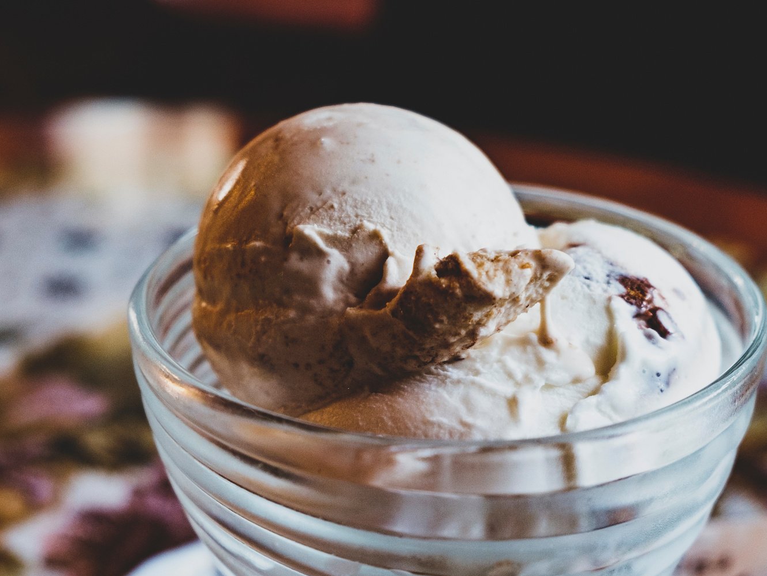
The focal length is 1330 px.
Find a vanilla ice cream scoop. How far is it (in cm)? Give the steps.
Pixel: (562, 353)
Opposite edges: (314, 421), (704, 299)
Apparent size = sqrt((704 - 314)^2 + (421 - 299)^2) = 409 px
True size: about 6.4 cm
Depth = focal length * true size / apparent size = 1330 * 6.4 / 409 = 20.8 cm
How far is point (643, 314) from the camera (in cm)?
21.4
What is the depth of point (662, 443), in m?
0.19
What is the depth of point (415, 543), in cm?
18.7
